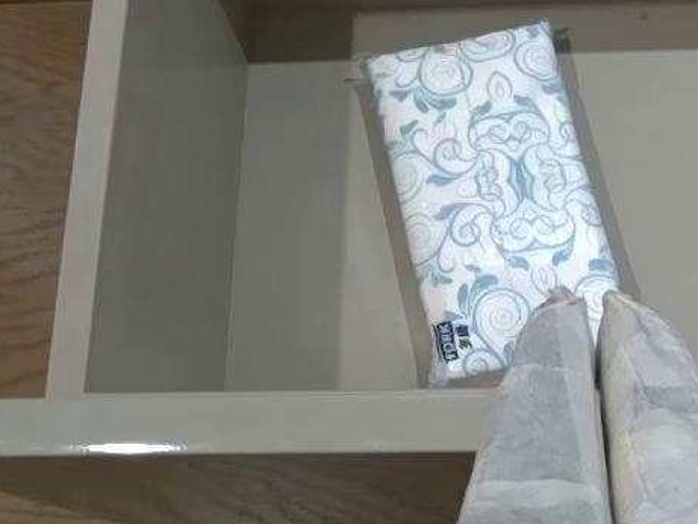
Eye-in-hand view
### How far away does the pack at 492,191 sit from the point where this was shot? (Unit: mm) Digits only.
527

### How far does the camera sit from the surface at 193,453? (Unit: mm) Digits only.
330

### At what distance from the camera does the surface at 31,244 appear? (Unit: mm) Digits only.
1106

